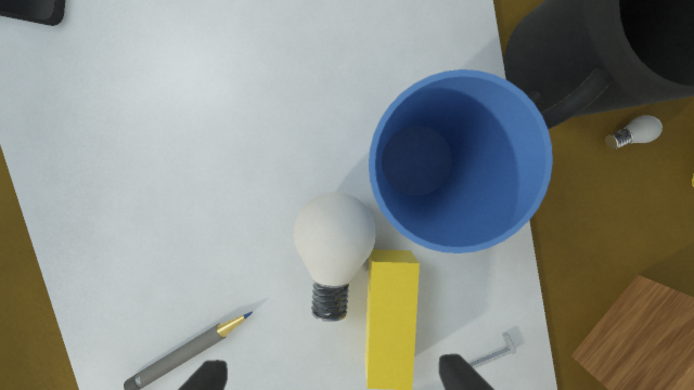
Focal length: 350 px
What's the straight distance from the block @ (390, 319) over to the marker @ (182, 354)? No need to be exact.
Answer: A straight line from the block @ (390, 319) to the marker @ (182, 354) would be 0.16 m long.
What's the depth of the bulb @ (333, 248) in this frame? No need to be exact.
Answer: The distance from the camera to the bulb @ (333, 248) is 0.22 m.
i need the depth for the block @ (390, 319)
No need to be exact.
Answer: Looking through the camera, the block @ (390, 319) is about 0.24 m away.
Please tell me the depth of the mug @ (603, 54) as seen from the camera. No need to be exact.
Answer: The mug @ (603, 54) appears at a camera distance of 0.17 m.
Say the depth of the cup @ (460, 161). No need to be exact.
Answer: Judging by eye, the cup @ (460, 161) is 0.25 m from the camera.
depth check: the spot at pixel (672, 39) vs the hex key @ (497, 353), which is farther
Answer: Seen from the camera, of the spot at pixel (672, 39) and the hex key @ (497, 353) the further one is the hex key @ (497, 353).
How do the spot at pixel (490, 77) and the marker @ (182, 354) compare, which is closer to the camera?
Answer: In this photo, of the spot at pixel (490, 77) and the marker @ (182, 354), the one closer to the camera is the spot at pixel (490, 77).
